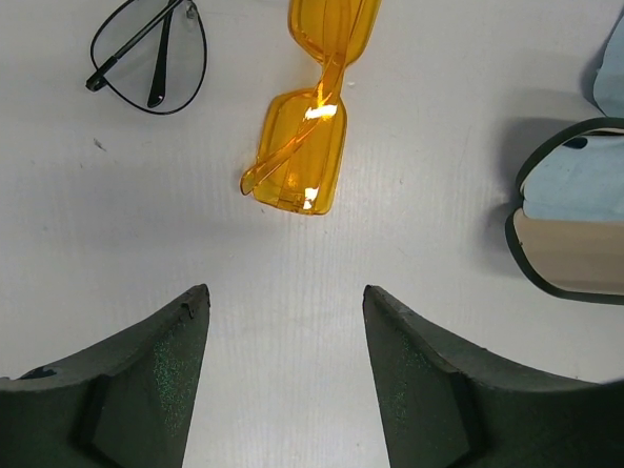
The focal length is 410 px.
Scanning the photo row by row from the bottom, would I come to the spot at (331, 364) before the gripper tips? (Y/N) Y
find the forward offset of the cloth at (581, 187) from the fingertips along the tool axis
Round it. 11 centimeters
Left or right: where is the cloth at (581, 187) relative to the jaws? Right
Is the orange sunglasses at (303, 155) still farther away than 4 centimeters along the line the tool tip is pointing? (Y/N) Y
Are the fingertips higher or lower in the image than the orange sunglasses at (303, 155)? Lower
